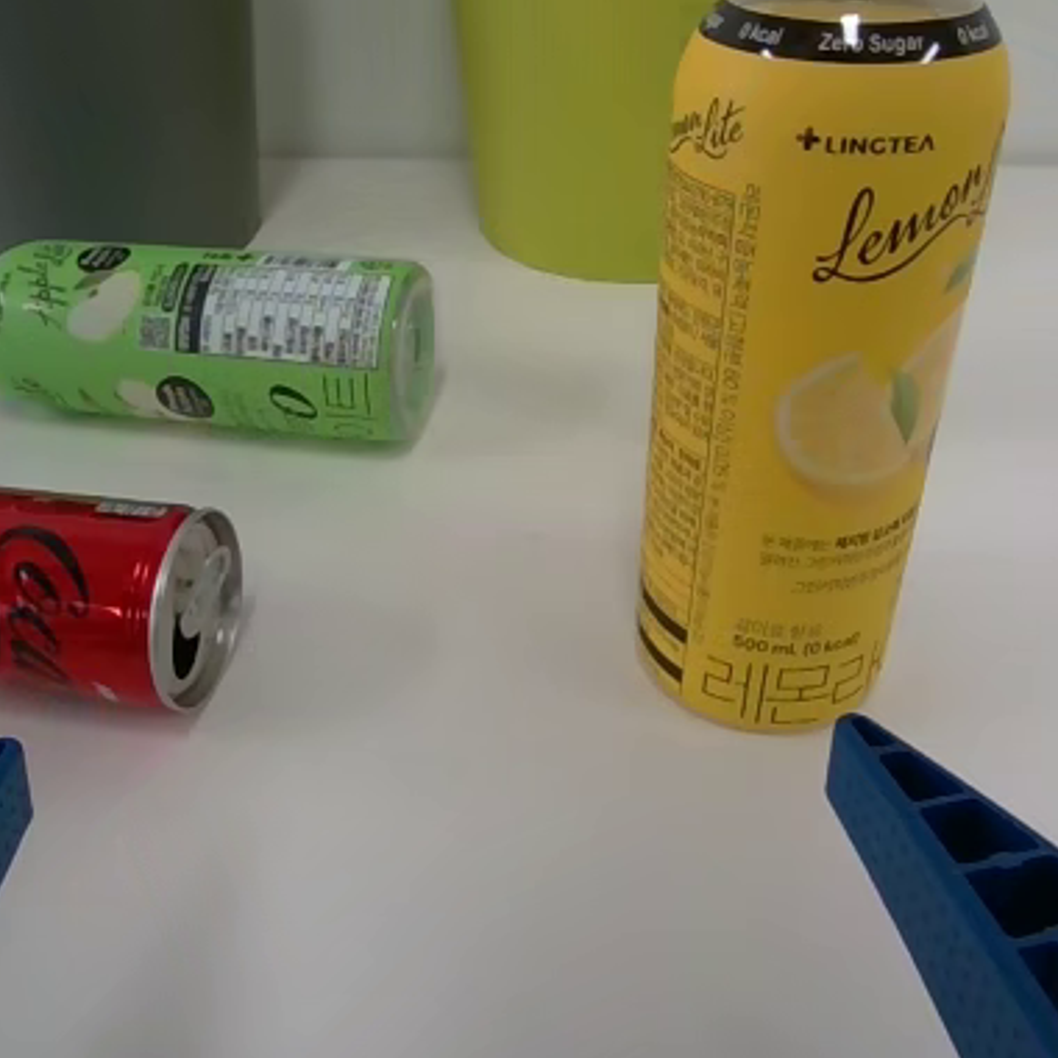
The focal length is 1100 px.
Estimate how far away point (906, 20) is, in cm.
18.7
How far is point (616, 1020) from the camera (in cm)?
21.6
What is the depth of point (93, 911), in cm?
24.2
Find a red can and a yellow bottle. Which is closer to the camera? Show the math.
Red can: pixel (23, 591), depth ≈ 26.8 cm
Yellow bottle: pixel (814, 357), depth ≈ 21.4 cm
Depths: 21.4 < 26.8
Closer to the camera: yellow bottle
